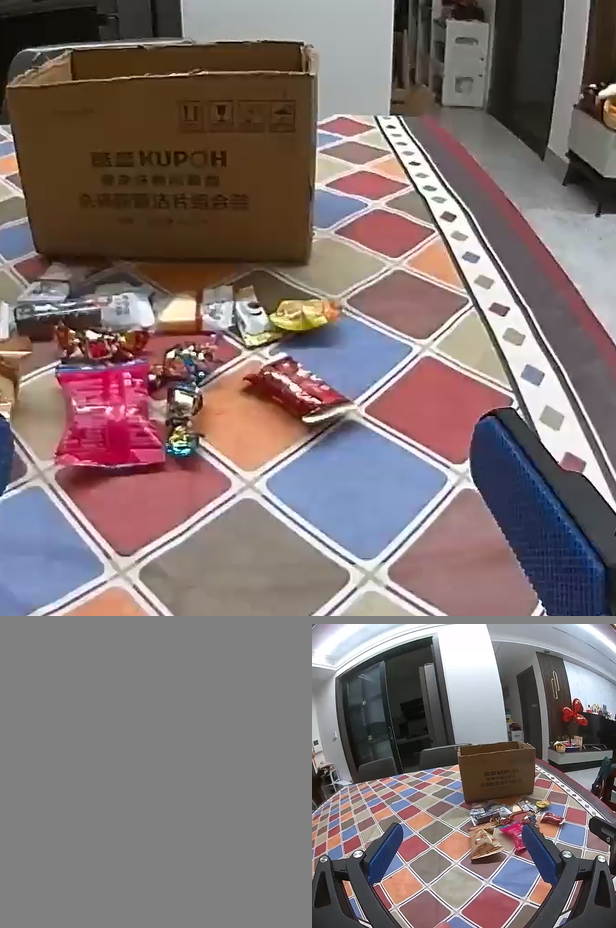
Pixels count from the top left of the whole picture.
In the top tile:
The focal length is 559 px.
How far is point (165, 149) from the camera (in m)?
0.396
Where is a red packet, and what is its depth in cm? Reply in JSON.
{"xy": [296, 388], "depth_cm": 29.2}
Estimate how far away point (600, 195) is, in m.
2.066
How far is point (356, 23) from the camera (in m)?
1.452
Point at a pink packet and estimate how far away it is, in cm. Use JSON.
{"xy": [108, 413], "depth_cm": 27.4}
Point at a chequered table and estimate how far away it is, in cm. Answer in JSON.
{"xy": [326, 572], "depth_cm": 21.2}
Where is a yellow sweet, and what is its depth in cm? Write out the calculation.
Pixel: (304, 315)
Edges: (267, 317), (338, 314)
Apparent size = √((338 - 267)² + (317 - 314)²) = 71 px
Actual size ≈ 4.5 cm
Distance = focal length · actual size / apparent size = 559 · 4.5 / 71 = 35.4 cm
